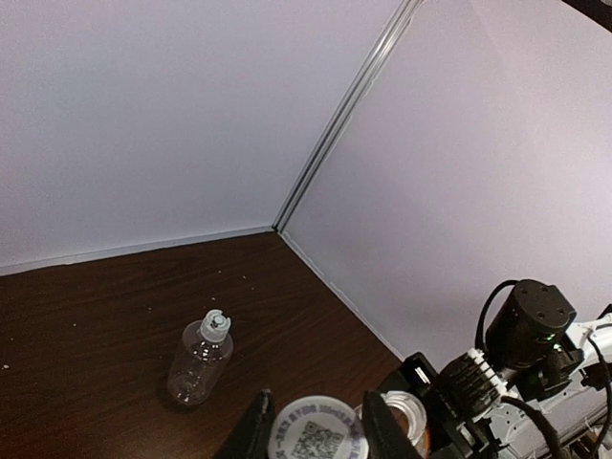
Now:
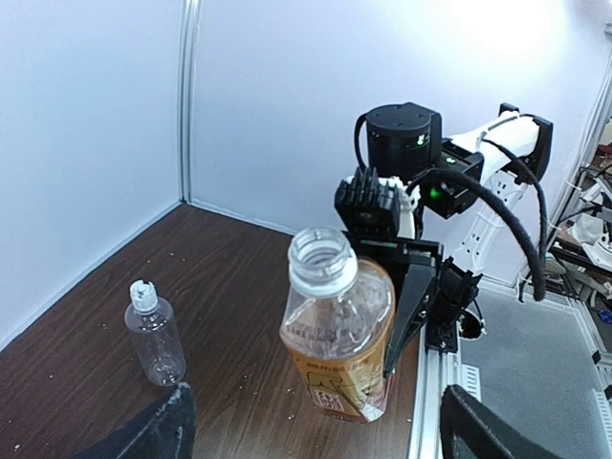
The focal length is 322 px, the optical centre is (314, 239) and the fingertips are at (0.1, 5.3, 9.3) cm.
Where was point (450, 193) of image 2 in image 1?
[543, 384]
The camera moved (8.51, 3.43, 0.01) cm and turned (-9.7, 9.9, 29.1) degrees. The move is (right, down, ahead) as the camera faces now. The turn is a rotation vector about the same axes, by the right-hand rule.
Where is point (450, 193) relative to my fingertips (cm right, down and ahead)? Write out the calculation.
Same point in image 1: (543, 384)
Lens distortion: too large to triangulate
Estimated depth ≈ 29.3 cm
Right of the camera ≈ 13.3 cm
Down from the camera ≈ -4.5 cm
From the fingertips = (right, down, depth) - fingertips = (13.3, -4.5, 29.3) - (0.1, 5.3, 9.3) = (13.2, -9.8, 20.0) cm
Would closing now pinch that exact spot? no
